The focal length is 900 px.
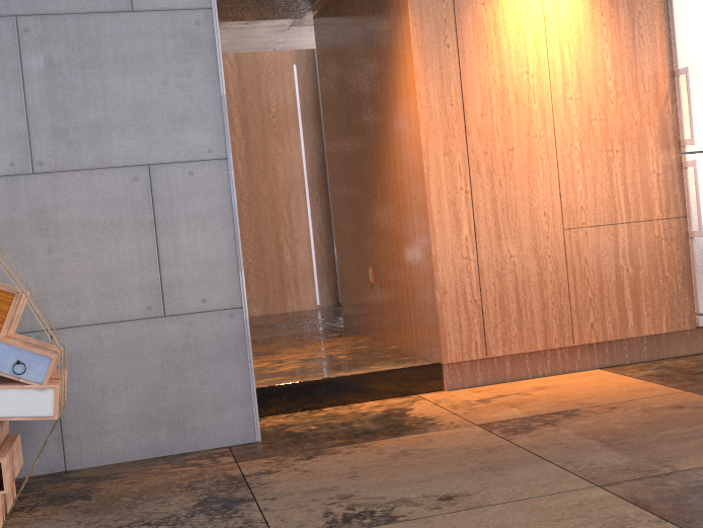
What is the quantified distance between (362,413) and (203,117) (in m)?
1.69

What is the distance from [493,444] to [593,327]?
1.68m

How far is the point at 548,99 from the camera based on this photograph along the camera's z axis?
508 cm

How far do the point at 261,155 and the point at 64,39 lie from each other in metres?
5.17

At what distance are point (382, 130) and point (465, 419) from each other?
6.86 ft

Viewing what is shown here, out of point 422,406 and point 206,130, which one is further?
point 422,406

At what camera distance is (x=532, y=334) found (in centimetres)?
507

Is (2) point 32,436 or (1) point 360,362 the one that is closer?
(2) point 32,436

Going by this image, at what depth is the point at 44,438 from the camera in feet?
13.1

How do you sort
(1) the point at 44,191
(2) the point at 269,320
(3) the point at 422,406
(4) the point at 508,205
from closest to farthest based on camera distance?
(1) the point at 44,191 < (3) the point at 422,406 < (4) the point at 508,205 < (2) the point at 269,320

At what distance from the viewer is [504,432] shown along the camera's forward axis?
12.9ft

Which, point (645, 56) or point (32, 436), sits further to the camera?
point (645, 56)

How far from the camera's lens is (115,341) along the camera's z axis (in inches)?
160

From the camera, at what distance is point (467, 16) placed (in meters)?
4.95

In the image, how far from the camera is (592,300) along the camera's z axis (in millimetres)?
5158

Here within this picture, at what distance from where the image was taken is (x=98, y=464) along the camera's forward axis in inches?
159

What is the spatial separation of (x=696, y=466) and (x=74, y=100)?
296 centimetres

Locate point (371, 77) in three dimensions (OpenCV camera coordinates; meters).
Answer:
(0.13, -1.19, 5.72)

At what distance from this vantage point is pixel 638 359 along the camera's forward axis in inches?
209

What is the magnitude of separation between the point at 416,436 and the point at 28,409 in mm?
1659

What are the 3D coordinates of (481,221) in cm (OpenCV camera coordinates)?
(72, -24, 499)

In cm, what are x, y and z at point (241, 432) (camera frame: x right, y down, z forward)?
(-51, 79, 420)

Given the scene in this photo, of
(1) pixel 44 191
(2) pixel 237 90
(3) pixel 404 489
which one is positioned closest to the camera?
(3) pixel 404 489
